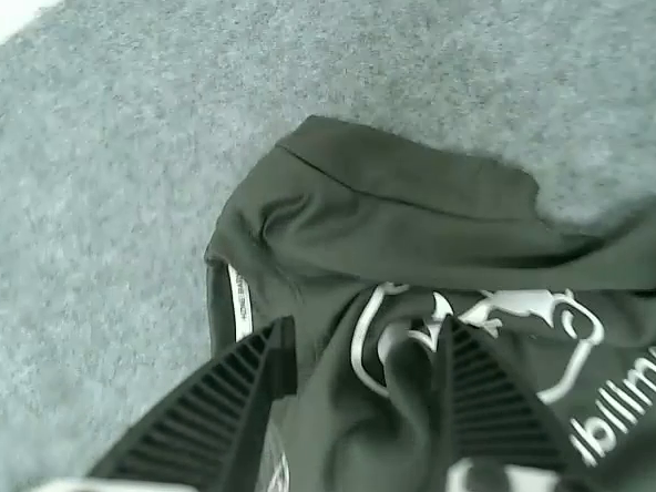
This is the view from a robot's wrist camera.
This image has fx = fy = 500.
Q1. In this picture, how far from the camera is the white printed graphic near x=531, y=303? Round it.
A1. It's 0.24 m away.

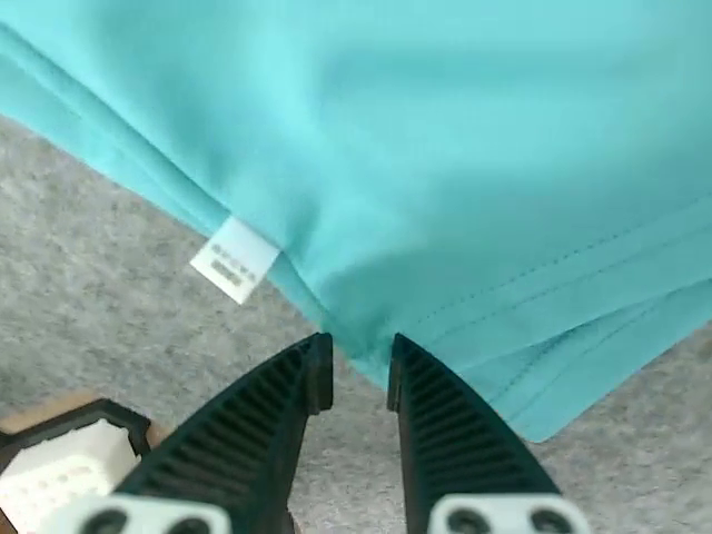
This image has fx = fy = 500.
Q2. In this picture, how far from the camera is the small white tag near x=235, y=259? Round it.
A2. It's 0.13 m away.

